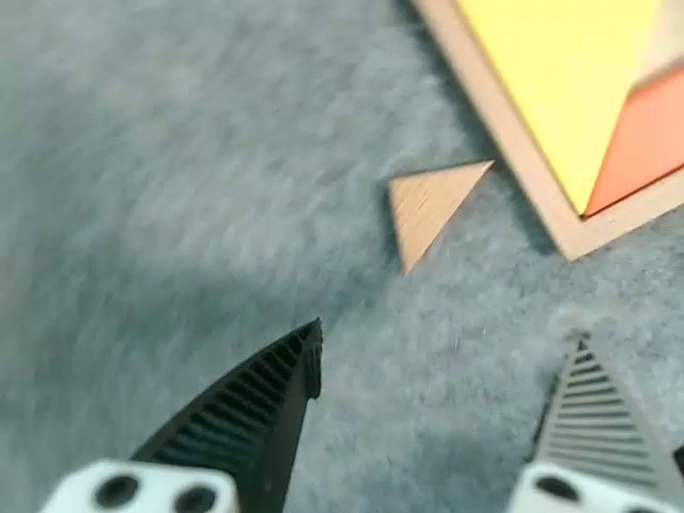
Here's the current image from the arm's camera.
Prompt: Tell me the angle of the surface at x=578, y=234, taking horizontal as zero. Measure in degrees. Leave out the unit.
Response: 3

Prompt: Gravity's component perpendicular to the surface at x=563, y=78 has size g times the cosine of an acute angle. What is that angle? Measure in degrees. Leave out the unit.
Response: 2

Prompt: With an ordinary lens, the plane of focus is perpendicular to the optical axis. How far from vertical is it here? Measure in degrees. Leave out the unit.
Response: 70

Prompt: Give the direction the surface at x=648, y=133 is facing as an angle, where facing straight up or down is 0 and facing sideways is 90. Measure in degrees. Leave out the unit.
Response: 10

